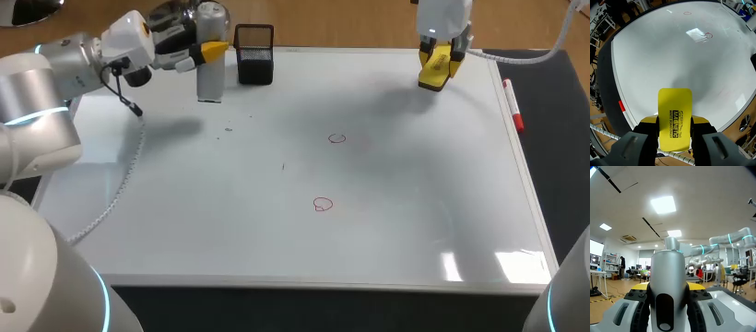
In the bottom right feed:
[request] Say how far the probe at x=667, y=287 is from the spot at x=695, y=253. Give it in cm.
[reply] 57 centimeters
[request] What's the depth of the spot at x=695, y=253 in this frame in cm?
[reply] 61 centimeters
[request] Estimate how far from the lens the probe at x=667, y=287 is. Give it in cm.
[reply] 7 centimeters
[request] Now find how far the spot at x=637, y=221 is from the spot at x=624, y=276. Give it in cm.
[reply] 412 centimeters
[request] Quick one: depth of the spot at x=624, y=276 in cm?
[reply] 419 centimeters
